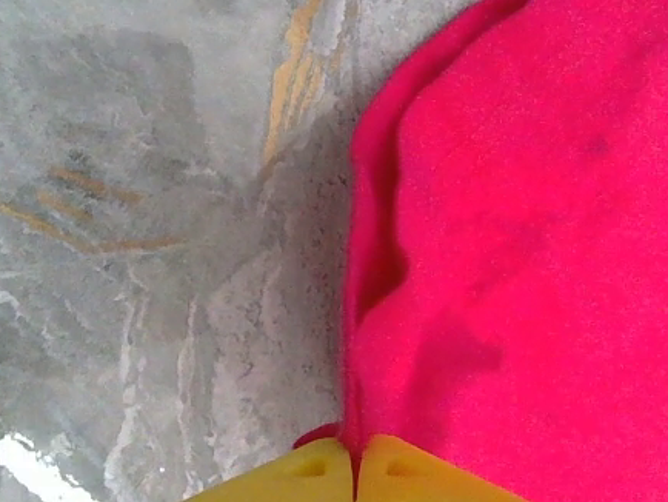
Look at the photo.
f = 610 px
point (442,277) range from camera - 0.162 metres
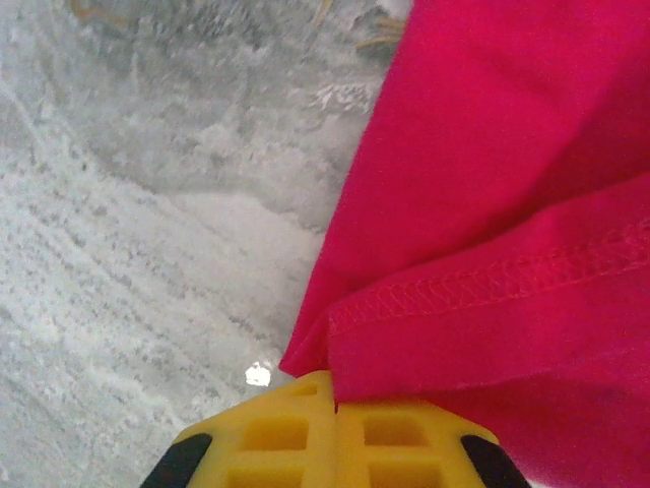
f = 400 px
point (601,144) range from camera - 0.080 metres
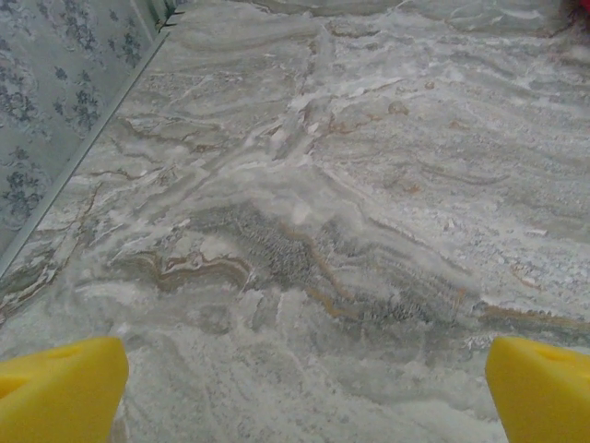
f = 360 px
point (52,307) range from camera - 0.202 metres
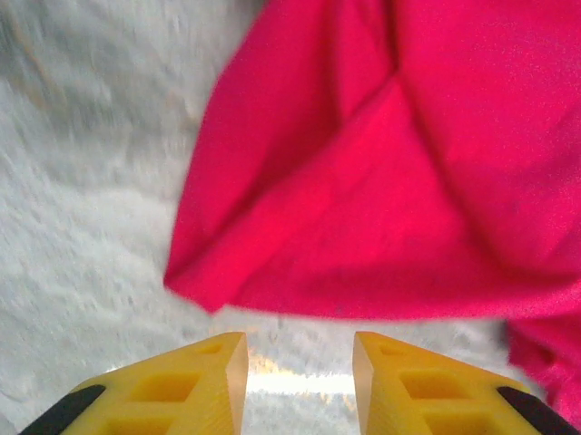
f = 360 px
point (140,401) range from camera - 0.062 metres
